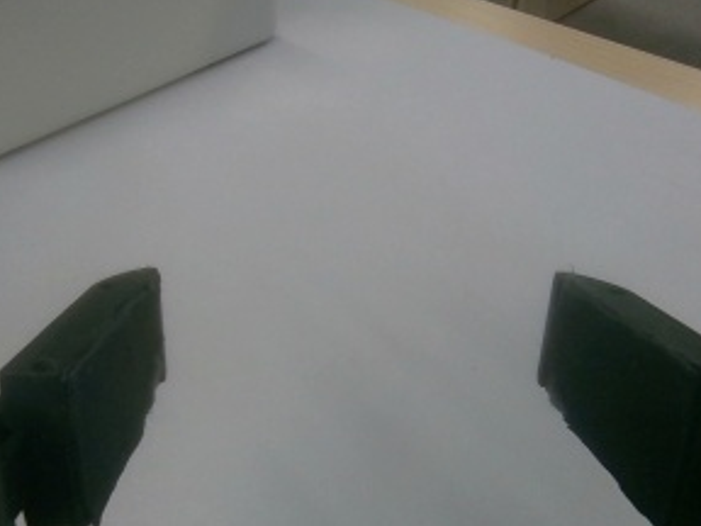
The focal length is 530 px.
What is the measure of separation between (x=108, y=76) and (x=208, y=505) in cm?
28.4

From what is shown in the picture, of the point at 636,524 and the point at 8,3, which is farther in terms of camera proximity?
the point at 8,3

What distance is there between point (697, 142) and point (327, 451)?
0.950ft

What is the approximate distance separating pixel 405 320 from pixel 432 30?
0.288m

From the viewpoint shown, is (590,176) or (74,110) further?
(74,110)

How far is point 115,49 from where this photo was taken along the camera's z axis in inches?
13.13

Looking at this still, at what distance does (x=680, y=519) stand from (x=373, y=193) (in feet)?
0.792

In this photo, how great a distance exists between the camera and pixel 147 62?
354 mm

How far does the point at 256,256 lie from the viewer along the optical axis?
26.8 centimetres

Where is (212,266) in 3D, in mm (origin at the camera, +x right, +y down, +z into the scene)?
(-70, 2, 263)

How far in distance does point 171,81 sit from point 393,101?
0.537 feet

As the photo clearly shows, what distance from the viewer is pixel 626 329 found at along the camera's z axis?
8.0 cm

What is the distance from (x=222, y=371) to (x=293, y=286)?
0.055 m

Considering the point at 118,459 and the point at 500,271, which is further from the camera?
the point at 500,271

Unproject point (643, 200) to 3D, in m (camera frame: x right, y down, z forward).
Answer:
(0.156, -0.033, 0.297)

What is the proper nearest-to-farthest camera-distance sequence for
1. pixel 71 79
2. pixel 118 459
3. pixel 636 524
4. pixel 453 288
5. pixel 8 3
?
pixel 118 459, pixel 636 524, pixel 453 288, pixel 8 3, pixel 71 79

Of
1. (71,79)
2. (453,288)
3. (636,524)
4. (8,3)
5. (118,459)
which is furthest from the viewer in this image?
(71,79)

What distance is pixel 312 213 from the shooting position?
0.289m

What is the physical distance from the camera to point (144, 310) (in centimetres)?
8.4

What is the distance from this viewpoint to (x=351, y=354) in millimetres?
230

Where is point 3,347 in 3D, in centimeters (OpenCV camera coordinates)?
(-16.0, 3.9, 22.9)

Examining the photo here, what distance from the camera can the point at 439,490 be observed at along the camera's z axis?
19.2 centimetres

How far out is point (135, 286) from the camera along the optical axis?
3.37 inches
